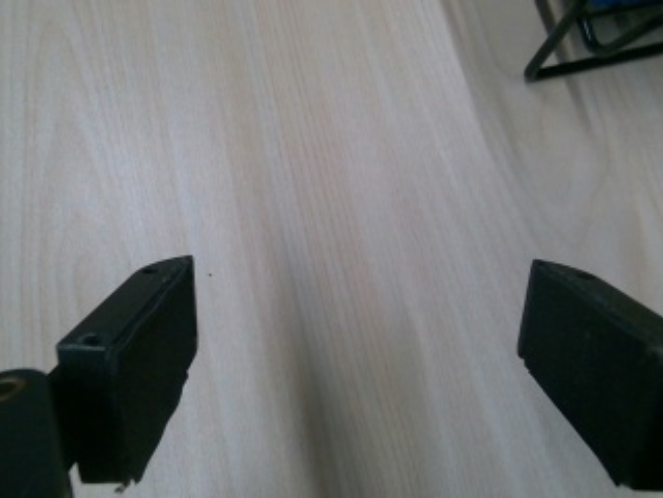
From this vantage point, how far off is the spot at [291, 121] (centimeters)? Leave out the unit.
16.3
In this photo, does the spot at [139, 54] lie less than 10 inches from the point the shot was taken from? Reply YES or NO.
YES
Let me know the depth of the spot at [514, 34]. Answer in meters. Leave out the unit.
0.173
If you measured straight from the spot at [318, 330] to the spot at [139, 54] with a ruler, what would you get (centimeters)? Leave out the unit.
12.3
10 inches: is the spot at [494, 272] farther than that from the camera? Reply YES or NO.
NO
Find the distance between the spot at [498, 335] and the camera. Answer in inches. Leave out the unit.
5.9
